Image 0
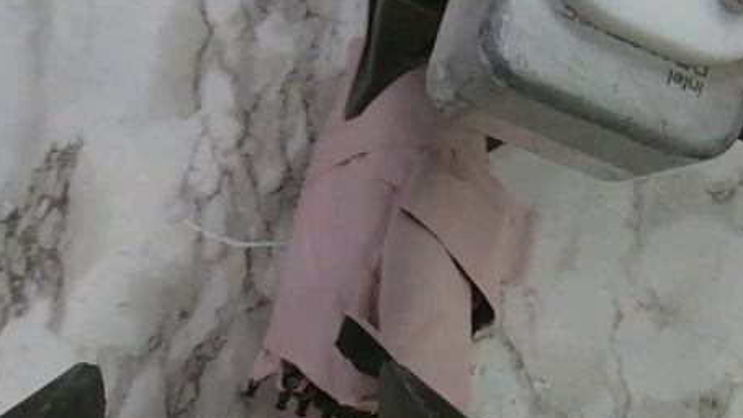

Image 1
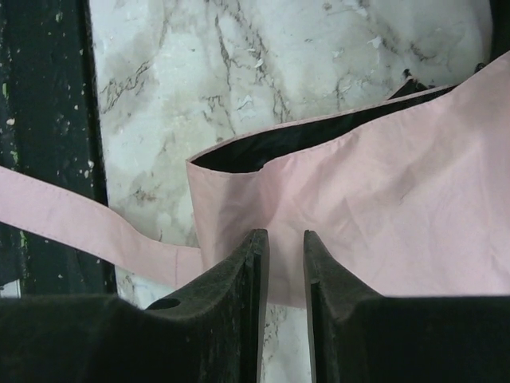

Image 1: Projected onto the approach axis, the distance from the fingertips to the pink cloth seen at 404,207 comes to 1.6 centimeters.
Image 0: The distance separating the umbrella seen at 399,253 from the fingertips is 7.3 centimeters.
